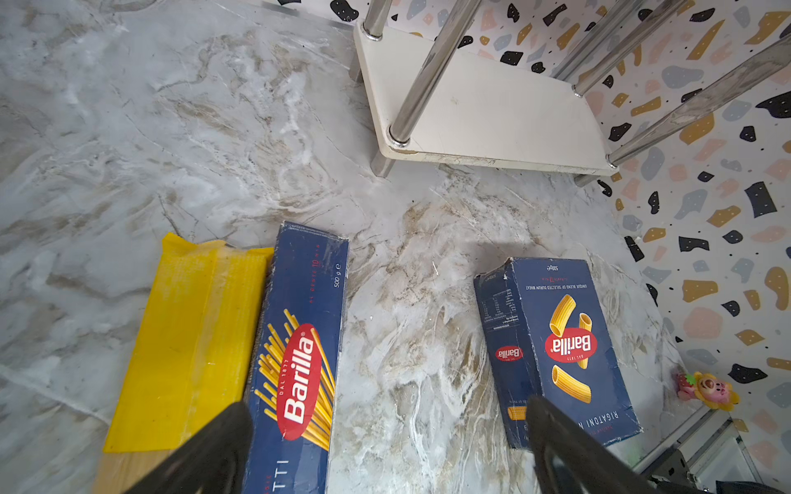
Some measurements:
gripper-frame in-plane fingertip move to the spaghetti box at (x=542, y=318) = Right: 17.1 cm; down: 11.1 cm
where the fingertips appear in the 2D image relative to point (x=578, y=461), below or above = Above
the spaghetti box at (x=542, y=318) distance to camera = 31.3 cm
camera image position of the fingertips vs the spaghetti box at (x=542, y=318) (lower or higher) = Lower
